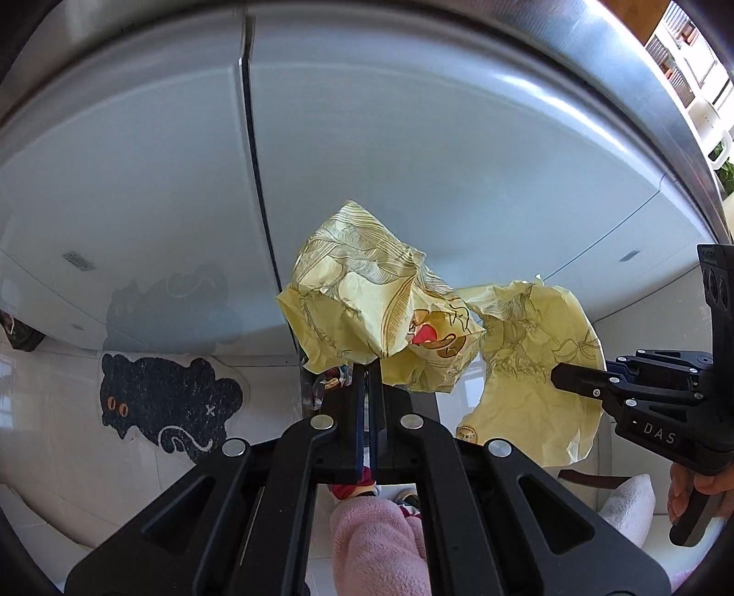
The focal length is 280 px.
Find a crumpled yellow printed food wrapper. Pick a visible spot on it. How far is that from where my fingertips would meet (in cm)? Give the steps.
Where the fingertips would meet: pixel (366, 368), depth ≈ 13.1 cm
Crumpled yellow printed food wrapper: pixel (376, 311), depth ≈ 9.1 cm
Forward = object depth − fingertip depth = 9.1 − 13.1 = -4.0 cm
Right of the fingertips ≈ 0.3 cm
Down from the fingertips ≈ -3.0 cm
Total distance = √(forward² + right² + down²) = √((-4.0)² + 0.3² + (-3.0)²) = 5.0 cm
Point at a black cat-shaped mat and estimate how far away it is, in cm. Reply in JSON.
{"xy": [160, 404], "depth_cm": 60.2}
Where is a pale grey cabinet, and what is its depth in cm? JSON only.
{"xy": [412, 160], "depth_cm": 15.1}
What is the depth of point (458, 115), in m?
0.12
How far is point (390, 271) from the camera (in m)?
0.10
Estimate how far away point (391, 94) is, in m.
0.11
